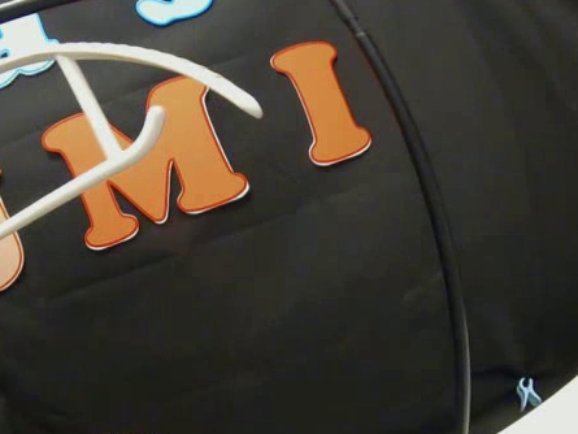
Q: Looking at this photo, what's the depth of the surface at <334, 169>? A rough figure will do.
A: ~90 cm
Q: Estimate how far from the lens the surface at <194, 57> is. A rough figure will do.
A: ~82 cm
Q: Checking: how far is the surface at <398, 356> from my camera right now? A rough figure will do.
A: ~95 cm
